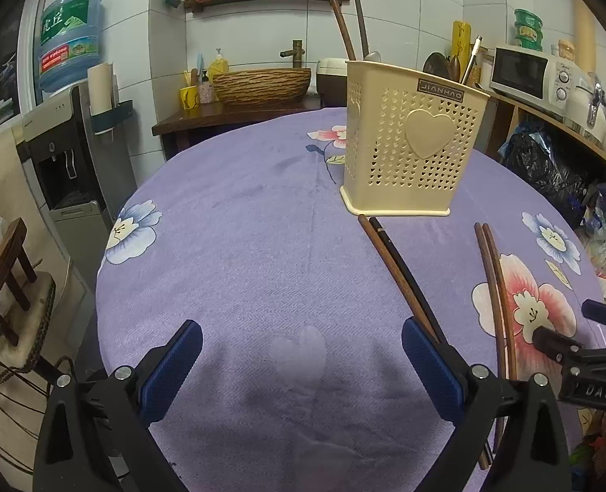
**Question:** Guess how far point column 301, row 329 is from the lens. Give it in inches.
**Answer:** It's 6 in away.

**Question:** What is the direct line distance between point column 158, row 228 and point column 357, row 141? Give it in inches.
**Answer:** About 9 in apart.

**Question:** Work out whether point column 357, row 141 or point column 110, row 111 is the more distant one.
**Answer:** That's point column 110, row 111.

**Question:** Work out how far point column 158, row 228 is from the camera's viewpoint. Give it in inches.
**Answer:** About 9 in from the camera.

